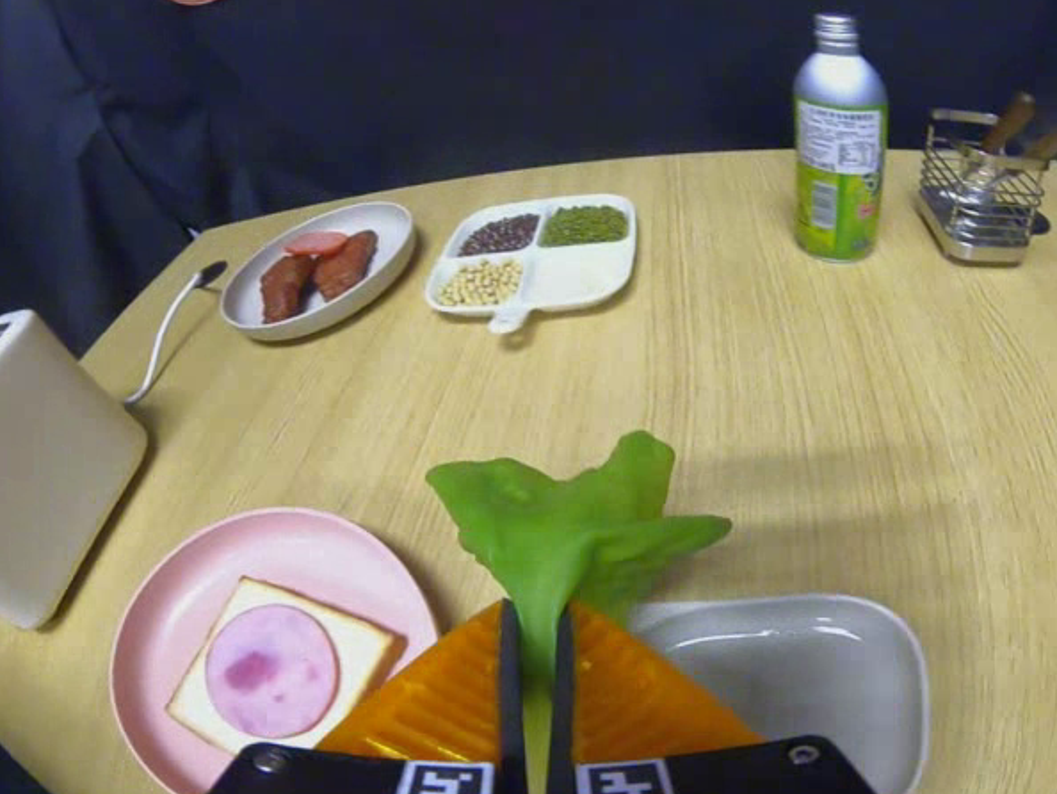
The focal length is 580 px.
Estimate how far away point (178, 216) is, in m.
0.960
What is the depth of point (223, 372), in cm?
46.2
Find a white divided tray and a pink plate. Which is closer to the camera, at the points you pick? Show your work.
White divided tray: at (573, 273), depth: about 41.9 cm
Pink plate: at (298, 549), depth: about 27.9 cm
Depths: 27.9 < 41.9
Answer: pink plate
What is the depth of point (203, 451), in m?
0.391
